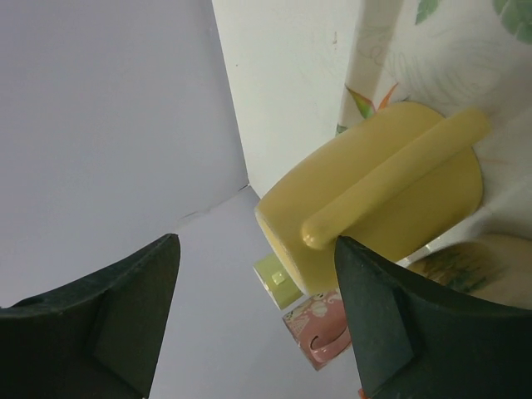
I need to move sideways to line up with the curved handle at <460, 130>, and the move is 82mm to the right.
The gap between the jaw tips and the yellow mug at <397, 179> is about 65mm.
